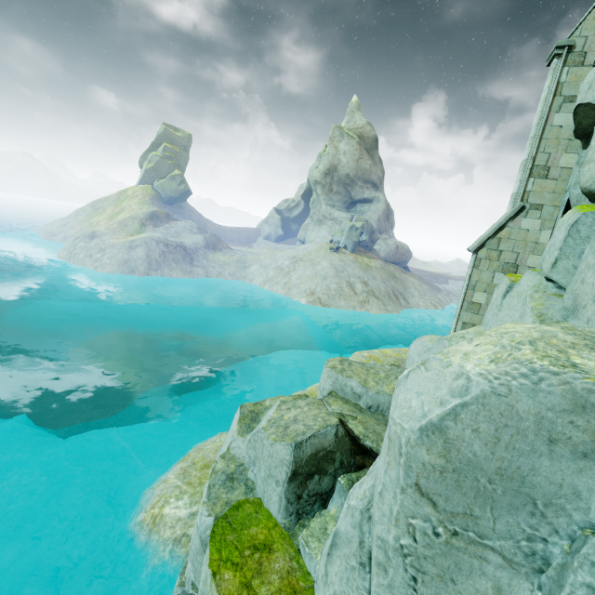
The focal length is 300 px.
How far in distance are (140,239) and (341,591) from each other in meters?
43.7

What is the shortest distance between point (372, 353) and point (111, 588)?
18711mm

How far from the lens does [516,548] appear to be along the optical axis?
113 inches

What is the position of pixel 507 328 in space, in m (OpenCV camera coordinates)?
(2.53, 0.38, 3.59)

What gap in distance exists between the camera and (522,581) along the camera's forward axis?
2.86 metres

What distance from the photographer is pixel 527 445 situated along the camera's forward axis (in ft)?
8.93

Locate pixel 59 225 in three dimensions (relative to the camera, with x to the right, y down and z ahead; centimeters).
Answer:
(-4723, -1433, 5916)

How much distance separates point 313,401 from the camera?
7.40m

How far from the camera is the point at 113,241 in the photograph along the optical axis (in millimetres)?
40875

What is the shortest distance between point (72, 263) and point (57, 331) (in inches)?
531

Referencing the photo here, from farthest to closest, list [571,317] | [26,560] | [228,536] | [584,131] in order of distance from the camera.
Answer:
[584,131], [26,560], [571,317], [228,536]

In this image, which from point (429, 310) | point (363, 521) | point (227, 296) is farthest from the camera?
point (429, 310)

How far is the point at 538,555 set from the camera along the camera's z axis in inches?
111

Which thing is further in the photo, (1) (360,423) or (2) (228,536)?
(1) (360,423)

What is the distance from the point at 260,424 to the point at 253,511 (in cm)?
172

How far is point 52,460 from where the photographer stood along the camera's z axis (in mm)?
10609

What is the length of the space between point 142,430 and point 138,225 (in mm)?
40076

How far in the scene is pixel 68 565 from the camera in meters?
7.80

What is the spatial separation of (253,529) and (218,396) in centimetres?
1260

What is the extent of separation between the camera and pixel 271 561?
513cm

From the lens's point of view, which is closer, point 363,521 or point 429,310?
point 363,521

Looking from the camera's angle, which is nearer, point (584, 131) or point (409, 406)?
point (409, 406)

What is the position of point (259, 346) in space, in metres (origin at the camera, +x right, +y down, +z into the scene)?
(-3.97, 5.14, 31.36)
